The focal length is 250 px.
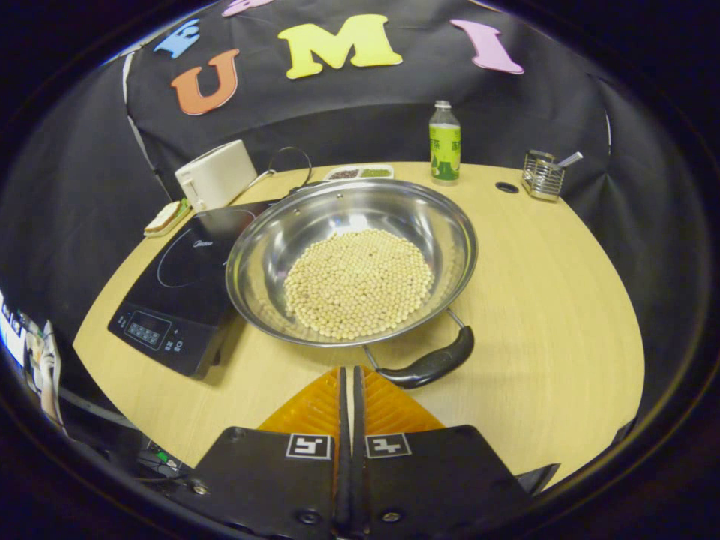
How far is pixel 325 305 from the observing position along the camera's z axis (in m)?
0.284

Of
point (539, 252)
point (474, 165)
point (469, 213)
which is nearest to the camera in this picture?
point (539, 252)

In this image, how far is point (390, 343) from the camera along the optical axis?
0.778 ft

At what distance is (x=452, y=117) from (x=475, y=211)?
0.734 feet

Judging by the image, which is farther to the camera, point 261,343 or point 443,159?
point 443,159

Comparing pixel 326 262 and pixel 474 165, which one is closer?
pixel 326 262

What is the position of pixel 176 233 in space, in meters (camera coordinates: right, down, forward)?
(-0.376, -0.089, 0.389)

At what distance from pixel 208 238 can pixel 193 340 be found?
0.733 feet

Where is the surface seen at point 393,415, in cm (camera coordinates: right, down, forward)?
(1.6, 7.2, 8.8)

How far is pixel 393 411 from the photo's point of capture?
0.091 m

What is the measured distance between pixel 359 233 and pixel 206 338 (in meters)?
0.264

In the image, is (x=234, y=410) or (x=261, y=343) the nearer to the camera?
(x=234, y=410)

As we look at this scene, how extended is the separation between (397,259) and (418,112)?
1.981 feet

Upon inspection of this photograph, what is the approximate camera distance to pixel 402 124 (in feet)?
2.023

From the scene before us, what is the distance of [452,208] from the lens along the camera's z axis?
0.270 meters

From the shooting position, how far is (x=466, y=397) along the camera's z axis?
0.588 ft

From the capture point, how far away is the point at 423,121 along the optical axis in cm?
59.5

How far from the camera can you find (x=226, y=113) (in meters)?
0.586

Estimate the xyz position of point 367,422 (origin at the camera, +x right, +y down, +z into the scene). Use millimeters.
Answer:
(4, 73, 83)

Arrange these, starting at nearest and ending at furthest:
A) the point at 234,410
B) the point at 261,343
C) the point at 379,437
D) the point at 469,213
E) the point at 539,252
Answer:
the point at 379,437 → the point at 234,410 → the point at 261,343 → the point at 539,252 → the point at 469,213

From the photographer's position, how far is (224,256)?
12.15 inches

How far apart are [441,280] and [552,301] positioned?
0.523 ft

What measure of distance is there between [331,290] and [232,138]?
80.9cm
